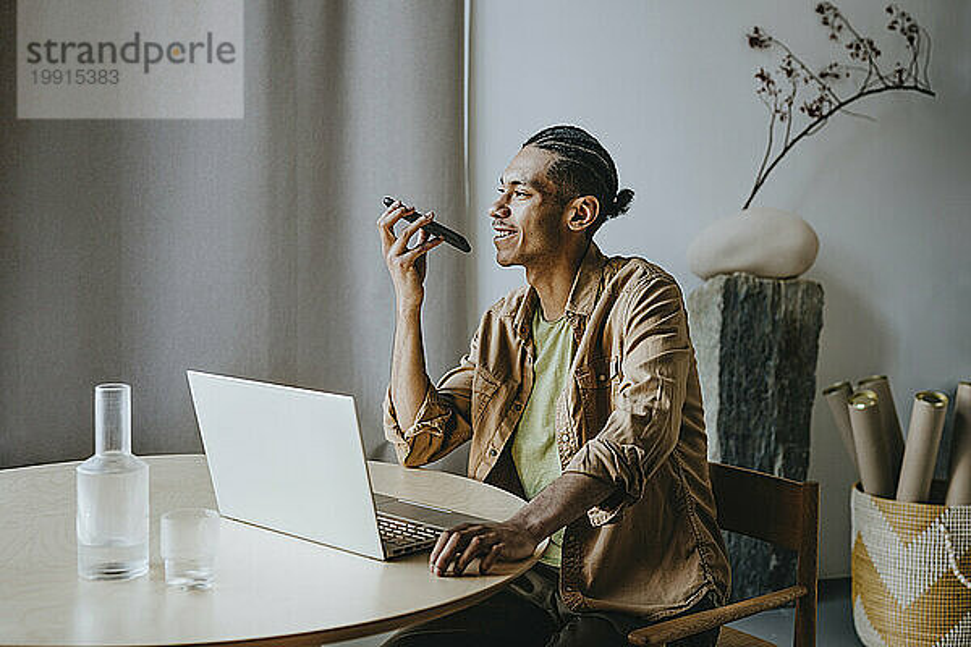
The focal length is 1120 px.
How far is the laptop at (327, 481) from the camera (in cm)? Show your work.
Endpoints: (200, 442), (484, 521)
True span ≈ 37.3 cm
Span in the image = sqrt((484 - 200)^2 + (521 - 442)^2) = 295 px
Distance from the camera = focal length * true span / span in the image = 1120 * 37.3 / 295 = 141.6 cm
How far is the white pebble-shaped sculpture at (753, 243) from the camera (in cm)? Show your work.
Endpoints: (689, 247), (820, 244)
True span ≈ 35.7 cm
Span in the image = sqrt((820 - 689)^2 + (247 - 244)^2) = 131 px
Distance from the camera = focal length * true span / span in the image = 1120 * 35.7 / 131 = 305.2 cm
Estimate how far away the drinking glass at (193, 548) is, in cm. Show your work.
Endpoints: (189, 508), (189, 589)
True span ≈ 9.2 cm
Span in the image = 589 - 508 = 81 px
Distance from the camera = focal length * true span / span in the image = 1120 * 9.2 / 81 = 127.2 cm
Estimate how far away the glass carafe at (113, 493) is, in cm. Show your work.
Endpoints: (113, 383), (113, 580)
True span ≈ 22.7 cm
Span in the image = 580 - 383 = 197 px
Distance from the camera = focal length * true span / span in the image = 1120 * 22.7 / 197 = 129.1 cm
